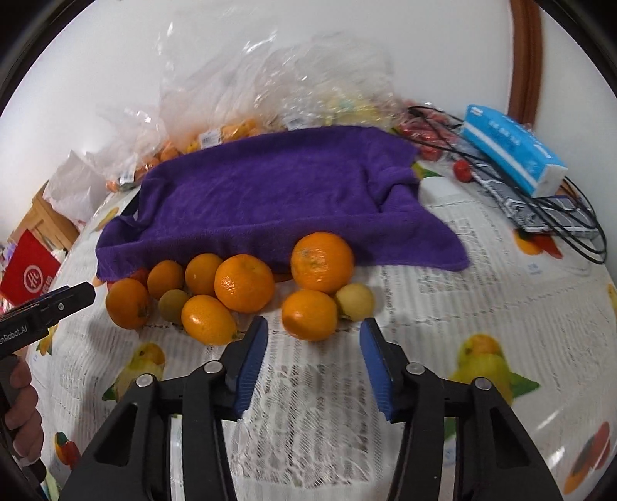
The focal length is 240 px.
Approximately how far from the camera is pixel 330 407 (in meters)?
0.116

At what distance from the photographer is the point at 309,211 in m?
0.218

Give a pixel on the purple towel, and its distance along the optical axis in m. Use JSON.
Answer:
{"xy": [270, 197], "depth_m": 0.244}

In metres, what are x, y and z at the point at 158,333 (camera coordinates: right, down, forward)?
(-0.127, 0.058, 0.158)

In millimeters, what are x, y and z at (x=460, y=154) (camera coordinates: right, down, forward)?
(187, -137, 238)

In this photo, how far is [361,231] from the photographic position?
15.7 centimetres

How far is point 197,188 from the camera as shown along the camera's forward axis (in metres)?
0.287

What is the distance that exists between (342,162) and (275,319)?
21.0cm

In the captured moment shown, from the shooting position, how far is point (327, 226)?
0.159 m

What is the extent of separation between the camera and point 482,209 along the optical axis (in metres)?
0.197

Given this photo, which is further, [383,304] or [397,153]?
[397,153]

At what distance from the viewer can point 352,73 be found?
8.65 inches

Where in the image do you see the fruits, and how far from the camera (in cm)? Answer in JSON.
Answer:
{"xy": [243, 283], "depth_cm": 14.4}

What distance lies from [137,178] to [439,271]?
19.52 inches

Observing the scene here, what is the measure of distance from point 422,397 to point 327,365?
81 mm

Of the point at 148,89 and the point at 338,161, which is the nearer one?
the point at 338,161

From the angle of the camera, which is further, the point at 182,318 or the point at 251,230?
the point at 251,230

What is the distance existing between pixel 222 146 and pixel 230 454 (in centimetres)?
35.9

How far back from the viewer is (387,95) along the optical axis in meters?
0.231

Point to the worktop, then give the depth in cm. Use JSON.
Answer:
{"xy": [444, 308], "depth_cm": 14.4}
